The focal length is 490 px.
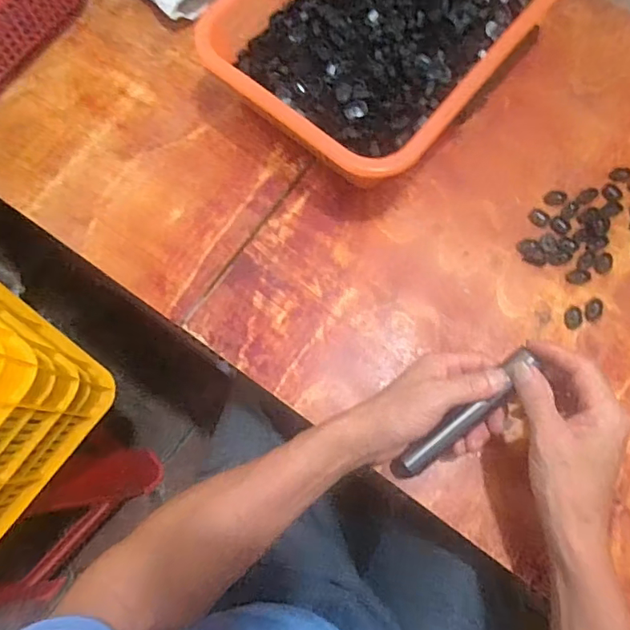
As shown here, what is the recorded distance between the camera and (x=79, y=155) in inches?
20.33

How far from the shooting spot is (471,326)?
1.547 feet

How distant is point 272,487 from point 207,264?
0.750 feet

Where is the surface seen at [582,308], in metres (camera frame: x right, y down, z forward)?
(0.259, -0.006, 0.472)

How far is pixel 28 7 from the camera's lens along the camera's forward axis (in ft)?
1.630

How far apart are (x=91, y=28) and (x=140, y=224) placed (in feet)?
0.855

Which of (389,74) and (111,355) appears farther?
(111,355)

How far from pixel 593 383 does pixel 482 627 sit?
28.5 centimetres

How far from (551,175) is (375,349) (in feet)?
0.870

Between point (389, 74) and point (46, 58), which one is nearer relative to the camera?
point (389, 74)

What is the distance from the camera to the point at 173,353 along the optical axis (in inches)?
43.02

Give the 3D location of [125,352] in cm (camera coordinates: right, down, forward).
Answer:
(-40.9, 8.1, 105.3)

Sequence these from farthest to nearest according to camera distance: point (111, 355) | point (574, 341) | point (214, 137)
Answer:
point (111, 355)
point (214, 137)
point (574, 341)

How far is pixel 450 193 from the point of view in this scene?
0.506 meters

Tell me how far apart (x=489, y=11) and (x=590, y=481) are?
44.8 centimetres

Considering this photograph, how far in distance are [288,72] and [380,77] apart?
9.2 cm

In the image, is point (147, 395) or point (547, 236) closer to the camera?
point (547, 236)

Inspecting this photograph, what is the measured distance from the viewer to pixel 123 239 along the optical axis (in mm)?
489

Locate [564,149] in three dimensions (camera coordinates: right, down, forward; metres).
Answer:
(0.266, -0.176, 0.519)

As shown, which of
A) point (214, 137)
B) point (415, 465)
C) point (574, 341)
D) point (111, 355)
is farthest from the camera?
point (111, 355)

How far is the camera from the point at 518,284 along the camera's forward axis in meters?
0.481

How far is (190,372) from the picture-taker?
1104 mm

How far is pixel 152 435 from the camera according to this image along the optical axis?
108.0 centimetres
